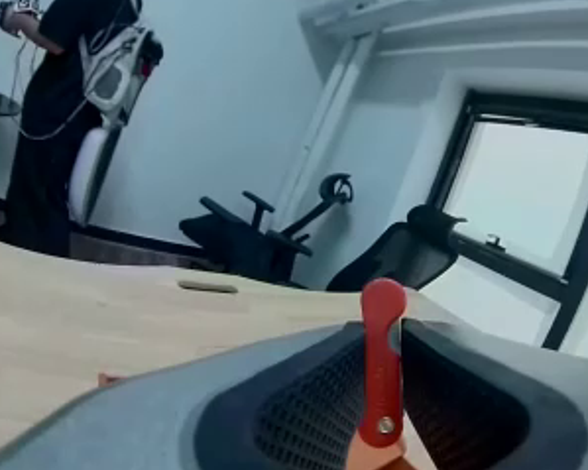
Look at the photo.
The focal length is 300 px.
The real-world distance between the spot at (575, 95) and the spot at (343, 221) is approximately 1.5 m.
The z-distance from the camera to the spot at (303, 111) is 2.1 m.
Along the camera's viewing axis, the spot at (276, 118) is 2.1 m out.
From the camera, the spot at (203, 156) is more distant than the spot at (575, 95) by 1.1 m.
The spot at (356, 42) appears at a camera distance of 1.7 m.
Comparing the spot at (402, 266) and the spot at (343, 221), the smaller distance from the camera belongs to the spot at (402, 266).
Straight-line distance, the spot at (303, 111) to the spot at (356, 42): 0.7 m.
